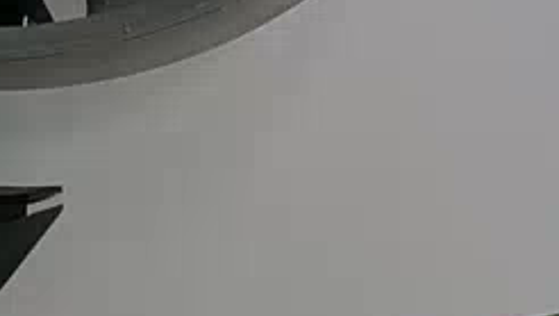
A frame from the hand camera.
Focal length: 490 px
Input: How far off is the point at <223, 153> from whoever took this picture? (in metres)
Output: Approximately 0.216 metres
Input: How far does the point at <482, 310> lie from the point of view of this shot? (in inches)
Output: Approximately 9.4 inches
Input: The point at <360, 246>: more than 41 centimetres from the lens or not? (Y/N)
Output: N
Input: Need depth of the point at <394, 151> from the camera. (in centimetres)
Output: Approximately 22.3 centimetres
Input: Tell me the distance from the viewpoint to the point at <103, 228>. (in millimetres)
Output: Approximately 217 millimetres
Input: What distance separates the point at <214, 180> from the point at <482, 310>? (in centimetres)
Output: Approximately 14.0 centimetres
